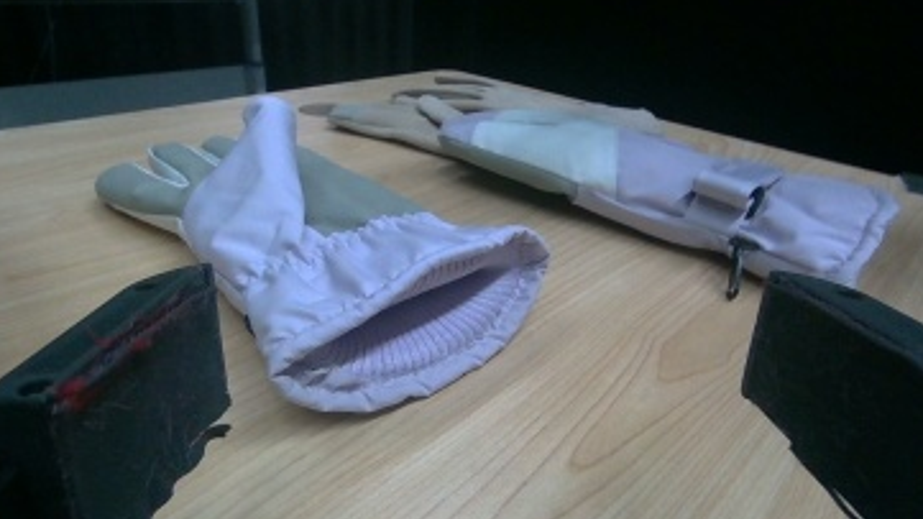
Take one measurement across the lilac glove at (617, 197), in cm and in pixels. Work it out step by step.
Actual size ≈ 20.5 cm
Edge pixels: (472, 162), (870, 258)
Apparent size = √((870 - 472)² + (258 - 162)²) = 409 px
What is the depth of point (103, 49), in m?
1.080
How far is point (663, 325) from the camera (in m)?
0.235
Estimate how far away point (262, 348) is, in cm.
16.9
